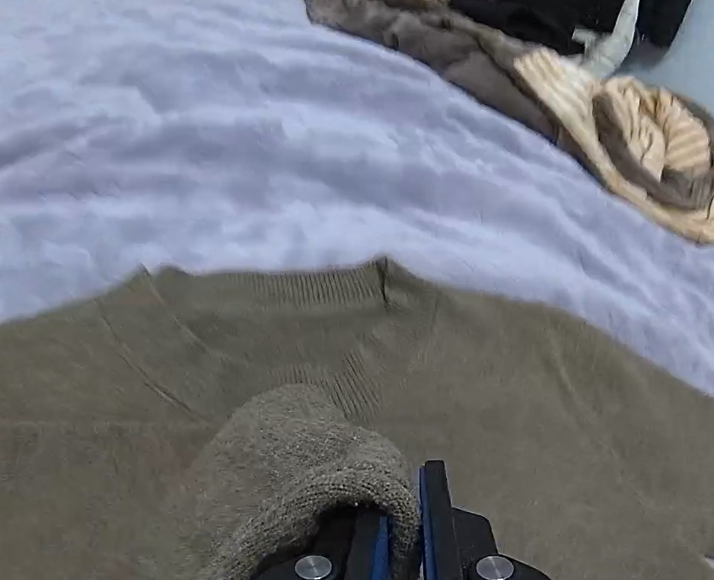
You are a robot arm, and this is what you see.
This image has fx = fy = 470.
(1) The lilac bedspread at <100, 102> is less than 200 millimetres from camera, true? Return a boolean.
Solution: false
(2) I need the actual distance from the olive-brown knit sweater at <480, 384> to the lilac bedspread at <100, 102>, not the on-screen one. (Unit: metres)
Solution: 0.401
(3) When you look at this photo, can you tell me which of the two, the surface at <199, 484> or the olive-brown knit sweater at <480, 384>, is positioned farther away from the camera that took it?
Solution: olive-brown knit sweater at <480, 384>
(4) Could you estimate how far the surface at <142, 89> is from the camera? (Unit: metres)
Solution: 0.382
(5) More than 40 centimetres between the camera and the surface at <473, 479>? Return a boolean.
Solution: false
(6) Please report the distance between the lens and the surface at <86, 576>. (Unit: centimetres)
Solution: 14.2
